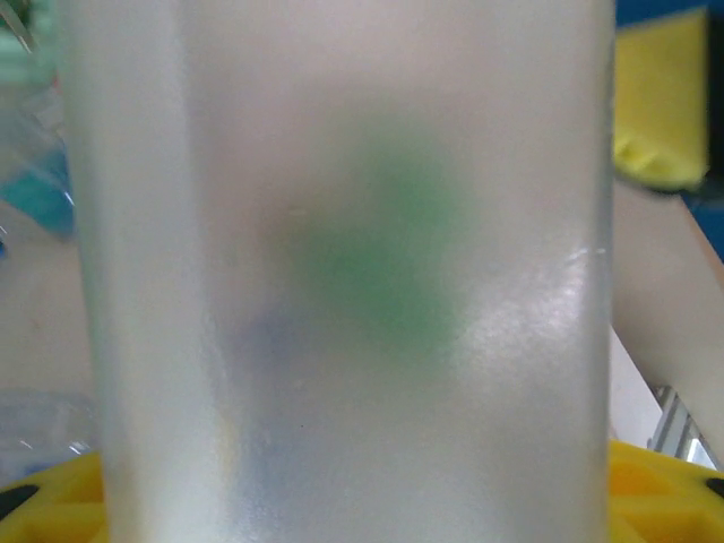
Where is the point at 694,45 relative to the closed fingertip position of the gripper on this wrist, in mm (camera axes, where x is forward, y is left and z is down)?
(55, -110, -111)

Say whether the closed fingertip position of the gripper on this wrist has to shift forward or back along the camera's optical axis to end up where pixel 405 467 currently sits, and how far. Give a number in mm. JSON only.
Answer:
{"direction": "back", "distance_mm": 37}

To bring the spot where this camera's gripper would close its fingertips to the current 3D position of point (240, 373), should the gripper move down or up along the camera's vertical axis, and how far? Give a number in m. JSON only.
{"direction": "up", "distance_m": 0.022}

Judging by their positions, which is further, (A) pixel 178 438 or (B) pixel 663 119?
(B) pixel 663 119

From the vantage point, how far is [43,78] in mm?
242

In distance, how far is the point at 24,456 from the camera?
149mm

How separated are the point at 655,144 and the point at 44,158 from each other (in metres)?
0.243

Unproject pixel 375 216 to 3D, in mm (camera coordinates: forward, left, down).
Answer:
(55, -2, -7)

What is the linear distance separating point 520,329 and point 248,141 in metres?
0.042

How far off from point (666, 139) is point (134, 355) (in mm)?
165

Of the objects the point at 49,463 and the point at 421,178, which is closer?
the point at 421,178

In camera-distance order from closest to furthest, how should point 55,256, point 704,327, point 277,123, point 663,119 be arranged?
point 277,123, point 663,119, point 55,256, point 704,327

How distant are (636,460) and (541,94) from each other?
57mm

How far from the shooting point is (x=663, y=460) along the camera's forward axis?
0.069 meters

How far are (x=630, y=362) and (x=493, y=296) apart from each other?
0.604 m

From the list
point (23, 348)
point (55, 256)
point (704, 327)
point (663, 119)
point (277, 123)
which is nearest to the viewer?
point (277, 123)

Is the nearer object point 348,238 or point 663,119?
point 348,238

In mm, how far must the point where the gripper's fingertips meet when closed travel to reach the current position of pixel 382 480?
39

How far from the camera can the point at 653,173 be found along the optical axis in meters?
0.150

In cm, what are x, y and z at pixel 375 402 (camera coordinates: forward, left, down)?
(5.6, -0.2, 1.6)

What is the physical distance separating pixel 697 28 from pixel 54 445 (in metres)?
0.265

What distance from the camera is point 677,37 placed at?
14.8cm

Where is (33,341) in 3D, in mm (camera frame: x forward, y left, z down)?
(210, 157, 34)

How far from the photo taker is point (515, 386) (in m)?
0.057

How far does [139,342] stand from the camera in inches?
2.25

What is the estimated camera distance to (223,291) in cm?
5.5

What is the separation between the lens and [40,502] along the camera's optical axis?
5.8 centimetres
